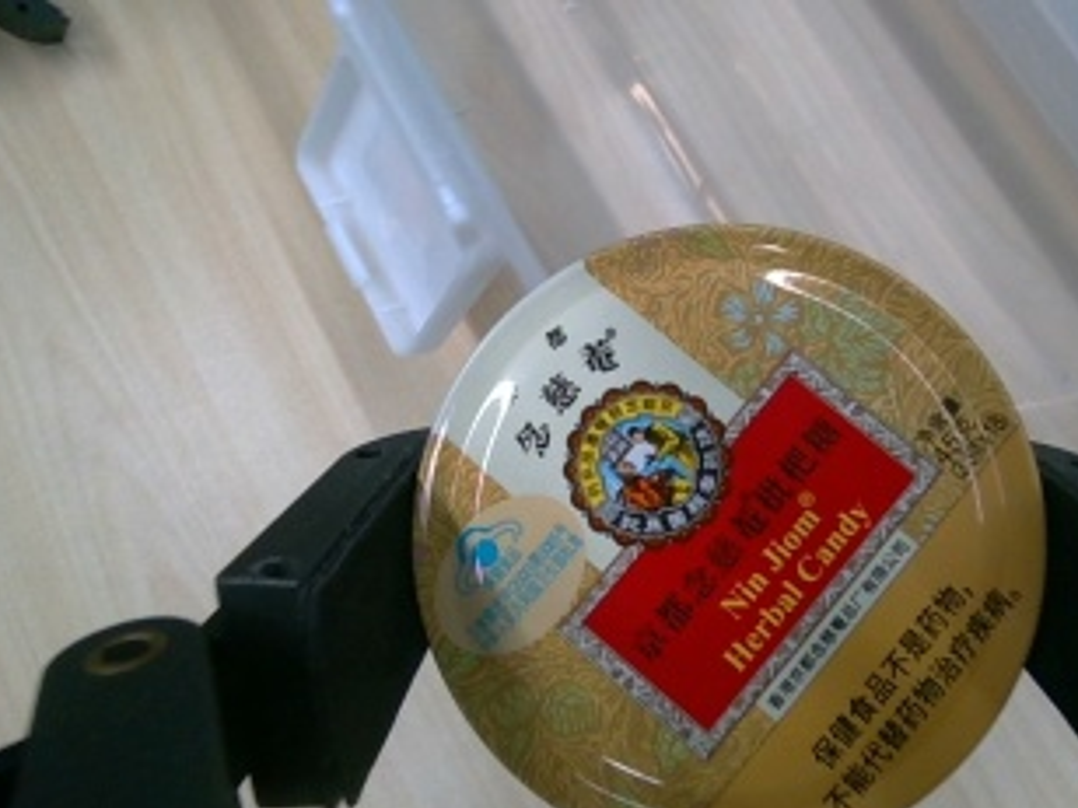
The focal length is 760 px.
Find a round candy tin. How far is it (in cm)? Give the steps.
Pixel: (733, 515)
Edge pixels: (418, 531), (1041, 531)
Span in pixels = 1041 - 418 = 623 px
Real span: about 5.9 cm
Depth = focal length * real span / span in pixels = 760 * 5.9 / 623 = 7.2 cm
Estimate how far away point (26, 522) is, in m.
0.235
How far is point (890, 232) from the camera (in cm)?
27.0
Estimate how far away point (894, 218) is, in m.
0.271
